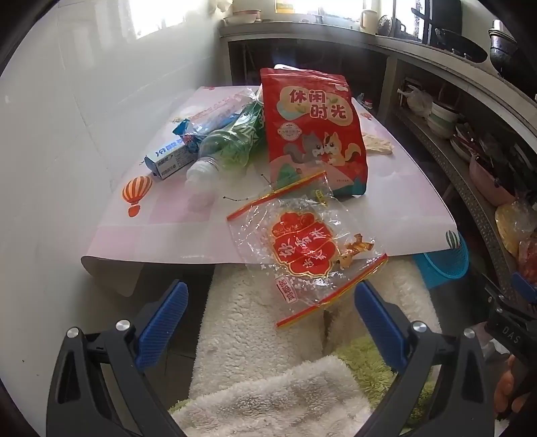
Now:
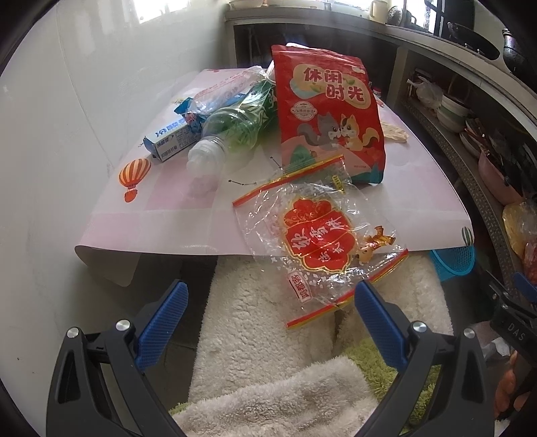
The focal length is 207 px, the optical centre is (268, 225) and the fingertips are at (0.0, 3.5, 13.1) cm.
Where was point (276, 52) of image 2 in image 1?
[264, 76]
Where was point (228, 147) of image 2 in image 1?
[222, 166]
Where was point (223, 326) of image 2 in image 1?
[219, 327]
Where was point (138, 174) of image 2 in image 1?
[140, 191]
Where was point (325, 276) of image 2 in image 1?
[309, 280]
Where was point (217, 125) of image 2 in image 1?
[212, 147]
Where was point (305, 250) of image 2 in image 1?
[291, 258]
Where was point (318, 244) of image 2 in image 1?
[302, 252]
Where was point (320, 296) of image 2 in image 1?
[305, 298]
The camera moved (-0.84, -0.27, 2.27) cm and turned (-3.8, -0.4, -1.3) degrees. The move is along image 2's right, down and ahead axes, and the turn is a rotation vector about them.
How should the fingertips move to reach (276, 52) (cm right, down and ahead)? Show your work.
In image 1: (264, 76)
Lens distortion: too large to triangulate
Depth by eye ≈ 19.1 cm
Right of the camera ≈ 1.0 cm
Down from the camera ≈ -21.5 cm
Offset = (right, down, depth) − fingertips = (1.0, -21.5, 19.1) − (0.0, 3.5, 13.1) = (1.0, -25.0, 6.0) cm
Between the fingers? no
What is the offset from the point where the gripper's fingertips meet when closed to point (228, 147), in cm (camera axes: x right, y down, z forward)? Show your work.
In image 1: (222, 166)
Lens distortion: small
With the camera's turn undone = (222, 166) rotated by (3.8, 0.4, 1.3) degrees = (224, 150)
Parallax in x = 224 − 228 = -4 px, too small to triangulate
Depth by eye ≈ 20.9 cm
Right of the camera ≈ -4.3 cm
Down from the camera ≈ -8.4 cm
Offset = (right, down, depth) − fingertips = (-4.3, -8.4, 20.9) − (0.0, 3.5, 13.1) = (-4.3, -11.9, 7.8) cm
Between the fingers? no
